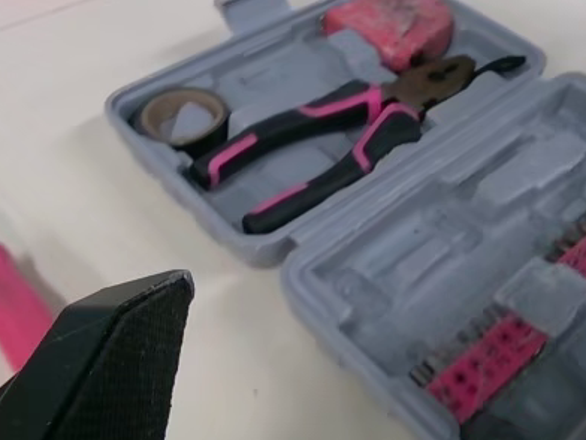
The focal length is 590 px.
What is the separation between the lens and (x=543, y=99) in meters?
0.28

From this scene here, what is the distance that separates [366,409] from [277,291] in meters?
0.06

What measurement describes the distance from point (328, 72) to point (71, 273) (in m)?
0.16

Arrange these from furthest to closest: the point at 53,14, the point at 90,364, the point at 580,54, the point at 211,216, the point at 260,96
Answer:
1. the point at 53,14
2. the point at 580,54
3. the point at 260,96
4. the point at 211,216
5. the point at 90,364

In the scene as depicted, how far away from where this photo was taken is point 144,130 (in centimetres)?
28.3

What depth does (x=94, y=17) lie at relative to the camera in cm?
36.8

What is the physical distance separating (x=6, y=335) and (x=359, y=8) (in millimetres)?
241

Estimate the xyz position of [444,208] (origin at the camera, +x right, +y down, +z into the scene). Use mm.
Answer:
(64, -5, 246)

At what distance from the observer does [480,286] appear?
222 mm

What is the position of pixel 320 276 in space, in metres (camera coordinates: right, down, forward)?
(0.011, 0.021, 0.224)

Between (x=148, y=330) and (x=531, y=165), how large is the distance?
0.22m

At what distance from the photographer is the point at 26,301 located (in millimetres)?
218

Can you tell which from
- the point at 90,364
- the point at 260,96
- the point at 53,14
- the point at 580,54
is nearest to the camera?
the point at 90,364

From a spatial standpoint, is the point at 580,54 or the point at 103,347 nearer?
the point at 103,347

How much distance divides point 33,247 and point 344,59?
0.17 m

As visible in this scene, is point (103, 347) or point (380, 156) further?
point (380, 156)

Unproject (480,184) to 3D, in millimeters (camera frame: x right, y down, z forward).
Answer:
(80, -15, 248)

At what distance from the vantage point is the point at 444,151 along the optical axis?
10.08 inches

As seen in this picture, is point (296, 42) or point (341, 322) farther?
point (296, 42)

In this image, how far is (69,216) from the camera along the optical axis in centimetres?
26.3

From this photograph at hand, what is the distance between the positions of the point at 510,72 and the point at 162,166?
185mm

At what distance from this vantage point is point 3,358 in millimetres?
218

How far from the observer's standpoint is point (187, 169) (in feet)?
0.87
